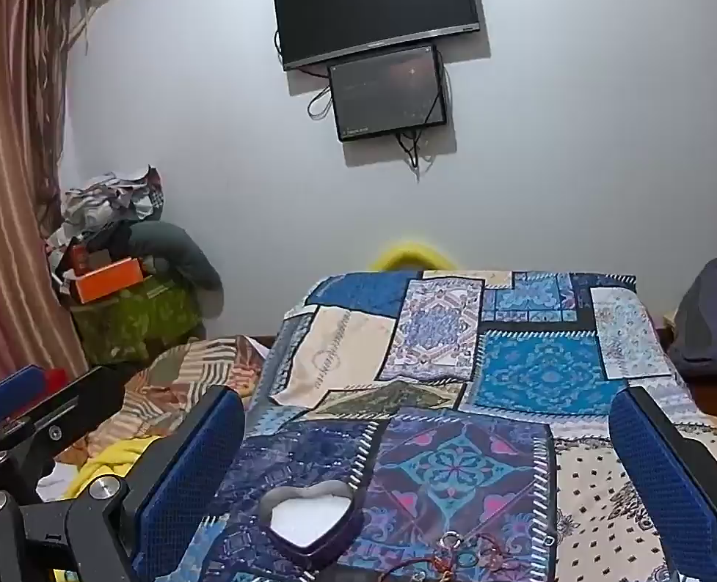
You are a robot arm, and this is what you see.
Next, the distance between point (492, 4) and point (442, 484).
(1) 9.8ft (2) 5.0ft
(2)
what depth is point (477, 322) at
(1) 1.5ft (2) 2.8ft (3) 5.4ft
(2)
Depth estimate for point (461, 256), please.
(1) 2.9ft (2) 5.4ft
(2)
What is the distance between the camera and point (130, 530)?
0.2ft
